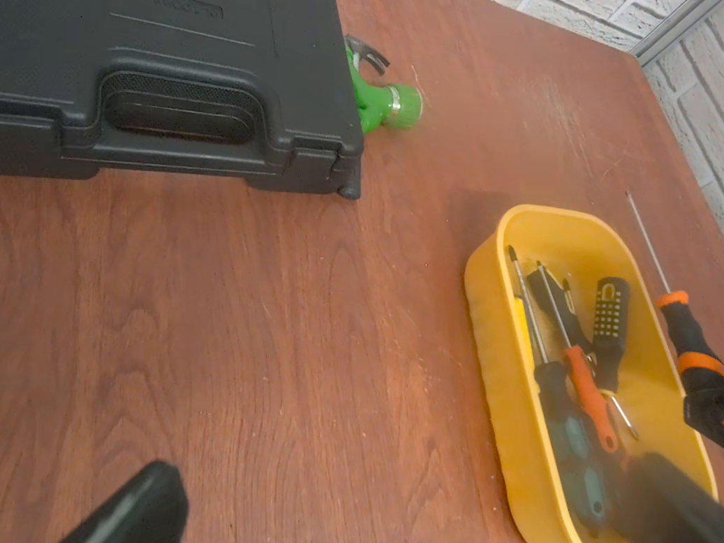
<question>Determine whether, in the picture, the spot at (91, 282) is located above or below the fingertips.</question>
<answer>Above</answer>
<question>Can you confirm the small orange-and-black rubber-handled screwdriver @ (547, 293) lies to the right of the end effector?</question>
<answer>Yes</answer>
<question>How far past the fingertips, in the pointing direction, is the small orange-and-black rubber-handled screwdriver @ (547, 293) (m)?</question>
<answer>Roughly 0.278 m</answer>
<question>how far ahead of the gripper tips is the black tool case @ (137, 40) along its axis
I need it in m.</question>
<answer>Roughly 0.227 m</answer>
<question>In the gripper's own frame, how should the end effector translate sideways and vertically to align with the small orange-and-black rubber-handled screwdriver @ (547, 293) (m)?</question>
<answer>Right: 0.123 m, down: 0.165 m</answer>
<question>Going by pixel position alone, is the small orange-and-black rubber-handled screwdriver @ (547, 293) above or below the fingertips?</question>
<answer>Above</answer>
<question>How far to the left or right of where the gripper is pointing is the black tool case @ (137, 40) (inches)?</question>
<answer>Left: 6.3 in</answer>
